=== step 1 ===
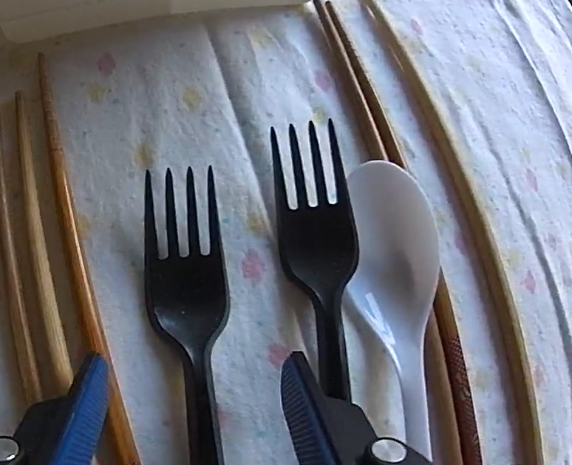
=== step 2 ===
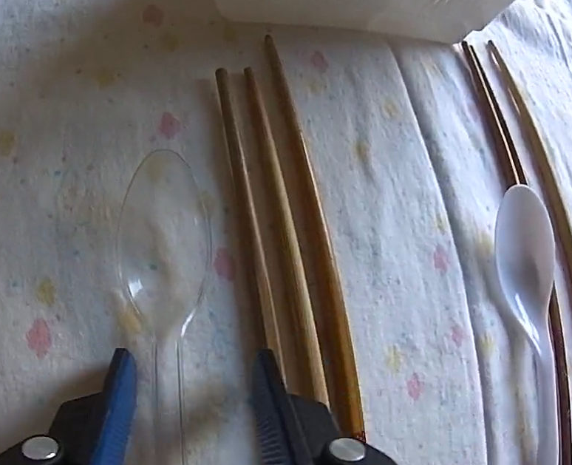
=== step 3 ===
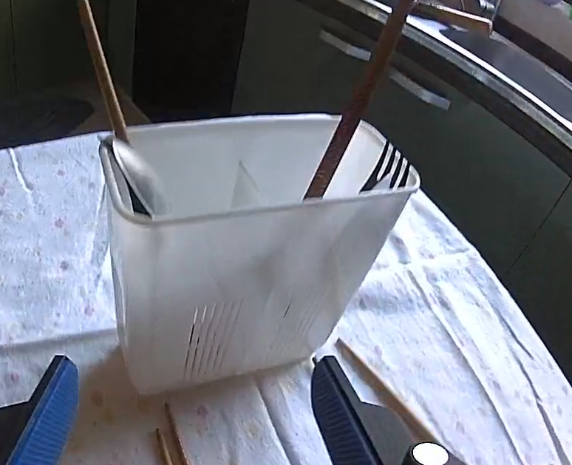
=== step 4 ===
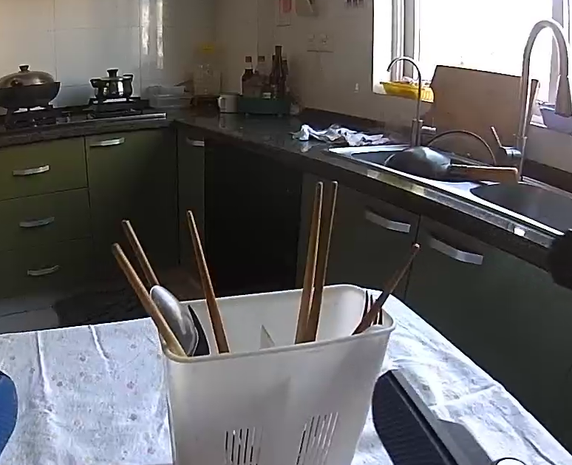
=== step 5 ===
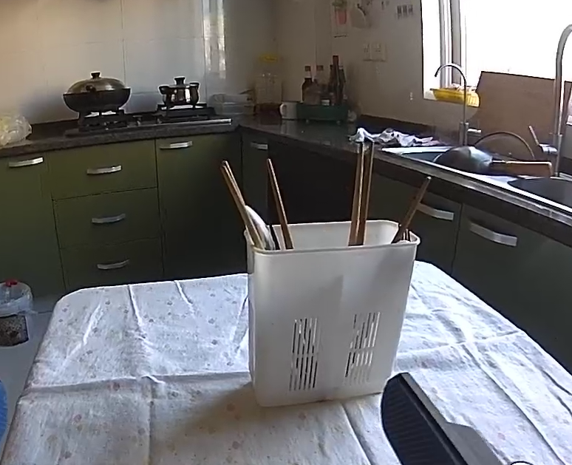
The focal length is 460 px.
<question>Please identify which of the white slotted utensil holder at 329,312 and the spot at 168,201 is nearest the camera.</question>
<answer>The white slotted utensil holder at 329,312.</answer>
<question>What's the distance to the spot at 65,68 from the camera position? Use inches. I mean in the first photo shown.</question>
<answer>5.7 in.</answer>
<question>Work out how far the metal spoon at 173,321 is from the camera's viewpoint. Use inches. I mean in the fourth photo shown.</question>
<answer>9.6 in.</answer>
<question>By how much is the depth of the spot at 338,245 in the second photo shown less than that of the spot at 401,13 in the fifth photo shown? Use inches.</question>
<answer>62.4 in.</answer>
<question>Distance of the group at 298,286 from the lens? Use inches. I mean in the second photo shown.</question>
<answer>5.7 in.</answer>
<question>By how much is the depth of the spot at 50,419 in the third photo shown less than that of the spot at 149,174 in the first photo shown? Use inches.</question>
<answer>2.4 in.</answer>
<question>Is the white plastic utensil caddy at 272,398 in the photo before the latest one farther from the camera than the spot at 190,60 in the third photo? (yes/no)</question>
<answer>No.</answer>
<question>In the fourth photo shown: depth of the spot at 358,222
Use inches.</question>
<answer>41.2 in.</answer>
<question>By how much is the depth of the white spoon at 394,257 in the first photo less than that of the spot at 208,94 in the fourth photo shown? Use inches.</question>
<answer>88.0 in.</answer>
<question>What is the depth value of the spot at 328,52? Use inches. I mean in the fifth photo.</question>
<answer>86.7 in.</answer>
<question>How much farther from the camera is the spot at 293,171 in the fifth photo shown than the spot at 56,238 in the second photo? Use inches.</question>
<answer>59.8 in.</answer>
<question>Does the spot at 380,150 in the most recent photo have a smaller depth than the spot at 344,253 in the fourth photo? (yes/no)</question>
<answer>No.</answer>
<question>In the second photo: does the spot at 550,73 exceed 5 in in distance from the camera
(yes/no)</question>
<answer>Yes.</answer>
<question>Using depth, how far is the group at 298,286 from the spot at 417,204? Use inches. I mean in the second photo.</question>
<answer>2.4 in.</answer>
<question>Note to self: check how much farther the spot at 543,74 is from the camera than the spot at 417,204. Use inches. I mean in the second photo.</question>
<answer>2.8 in.</answer>
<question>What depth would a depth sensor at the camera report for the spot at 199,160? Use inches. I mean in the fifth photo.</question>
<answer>78.4 in.</answer>
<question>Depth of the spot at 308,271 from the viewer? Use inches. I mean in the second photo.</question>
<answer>5.8 in.</answer>
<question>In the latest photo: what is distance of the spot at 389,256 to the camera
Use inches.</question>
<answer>14.5 in.</answer>
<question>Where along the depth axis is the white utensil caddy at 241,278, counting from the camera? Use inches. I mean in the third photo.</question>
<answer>8.0 in.</answer>
